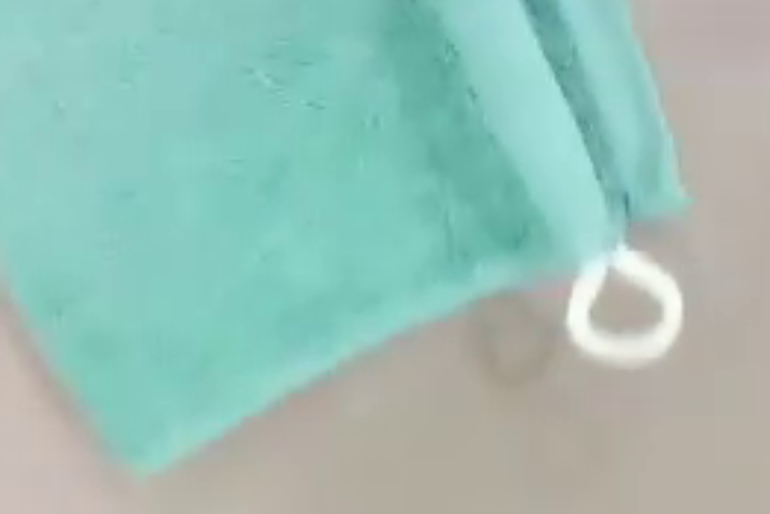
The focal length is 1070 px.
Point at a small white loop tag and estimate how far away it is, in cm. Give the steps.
Position in the image: (615, 350)
Opposite edges: (599, 363), (651, 260)
Apparent size = √((651 − 599)² + (363 − 260)²) = 115 px
Real size ≈ 3.3 cm
Distance = focal length × real size ÷ apparent size = 1070 × 3.3 ÷ 115 = 30.7 cm
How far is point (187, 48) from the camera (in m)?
0.254
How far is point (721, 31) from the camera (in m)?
0.290
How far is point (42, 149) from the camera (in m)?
0.251
